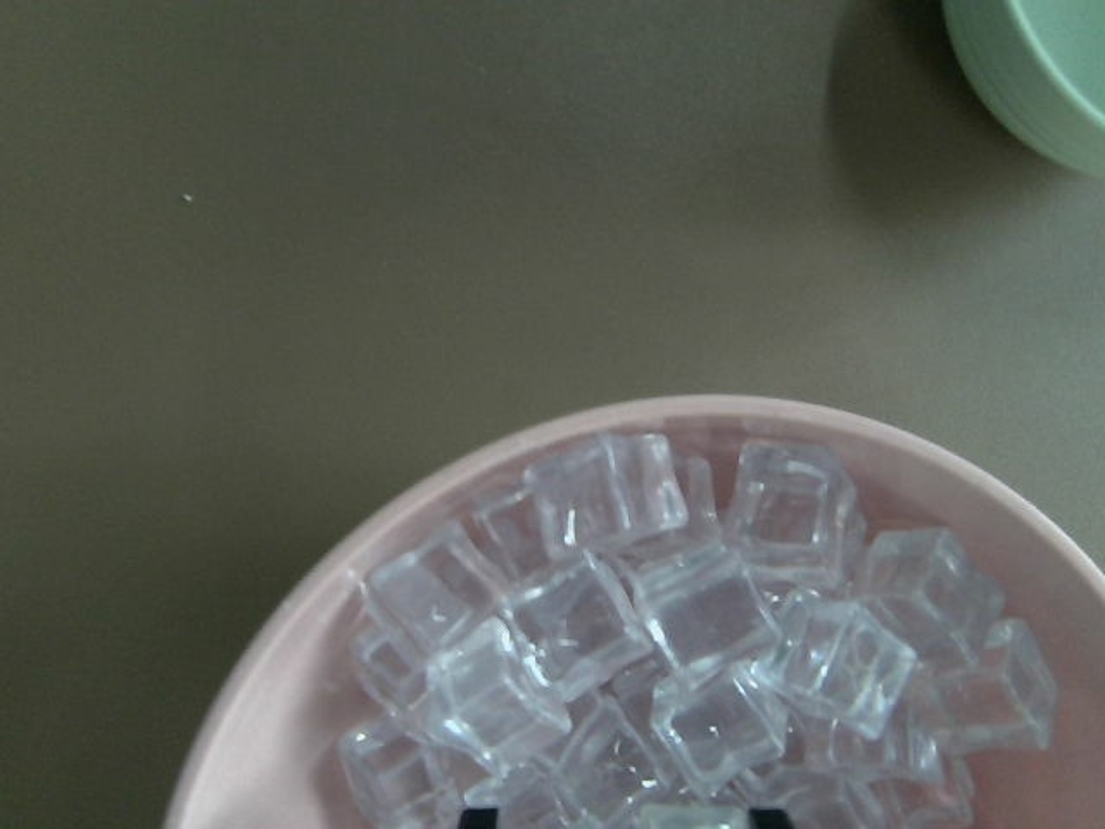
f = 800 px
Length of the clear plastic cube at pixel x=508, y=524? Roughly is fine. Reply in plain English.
Roughly 2 cm.
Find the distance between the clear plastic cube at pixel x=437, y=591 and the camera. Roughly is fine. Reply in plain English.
Approximately 18 cm.
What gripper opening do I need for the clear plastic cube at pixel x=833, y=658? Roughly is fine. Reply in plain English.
Somewhere near 3 cm.
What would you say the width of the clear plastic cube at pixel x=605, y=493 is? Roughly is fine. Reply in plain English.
3 cm or so.
